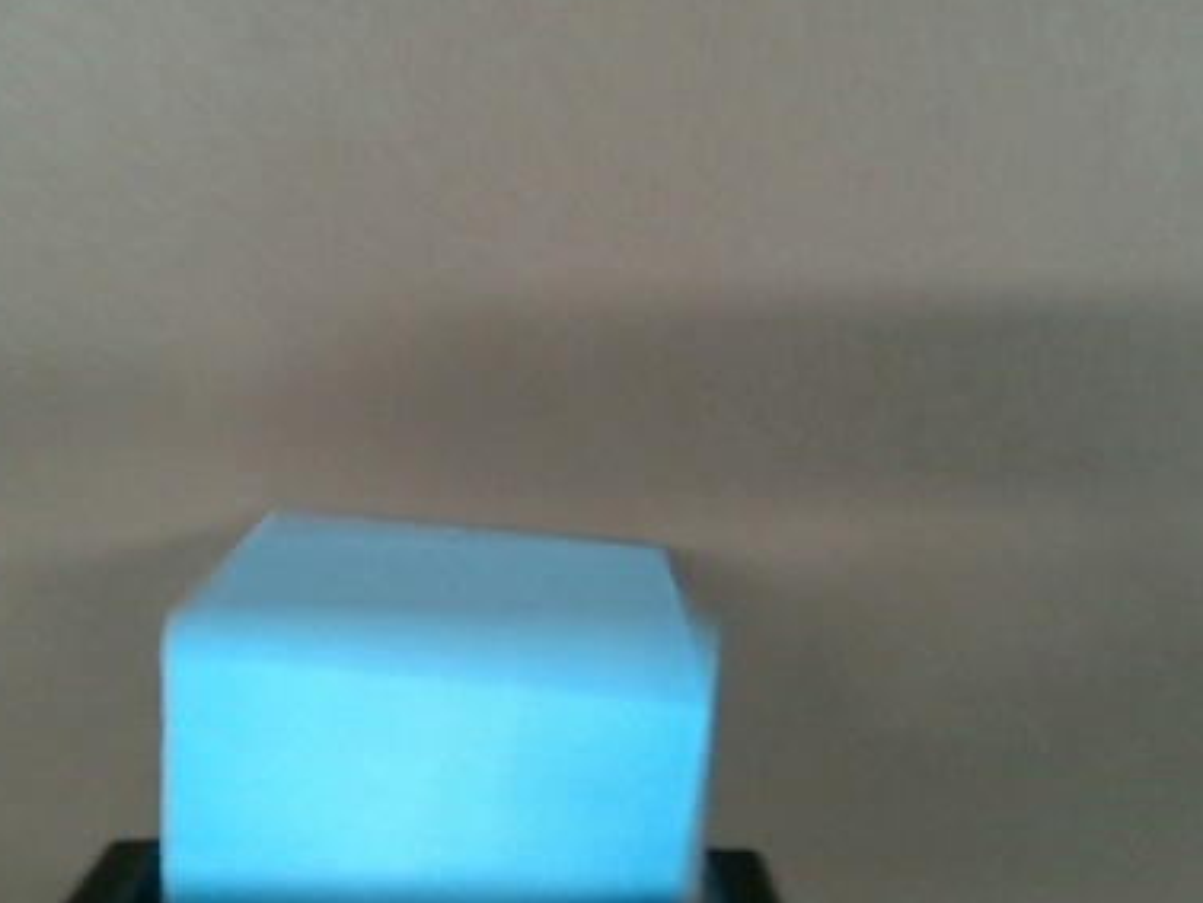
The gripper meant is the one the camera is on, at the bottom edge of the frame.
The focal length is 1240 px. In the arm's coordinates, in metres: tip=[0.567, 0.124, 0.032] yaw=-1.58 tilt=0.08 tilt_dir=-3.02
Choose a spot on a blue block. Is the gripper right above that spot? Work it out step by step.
Blue block: pixel (429, 783)
Going straight down, the gripper lands at: (443, 901)
Offset right in the image ~ 0.000 m
Offset up in the image ~ 0.029 m
Image right, in the arm's axes = (cos(yaw), sin(yaw)) = (cos(-1.58), sin(-1.58)) = (-0.009, -1.000)
Image up, in the arm's axes = (-sin(yaw), cos(yaw)) = (1.000, -0.009)
Move = offset right * image right + offset up * image up = 0.000 * (-0.009, -1.000) + 0.029 * (1.000, -0.009) = (0.029, 0.000) m
New position = tip + move = (0.567, 0.124) + (0.029, 0.000) = (0.596, 0.124) m
Distance to move = sqrt(0.029**2 + 0.000**2) = 0.029 m
Lined up (within 0.02 m)? 0.029 >= 0.02, so no
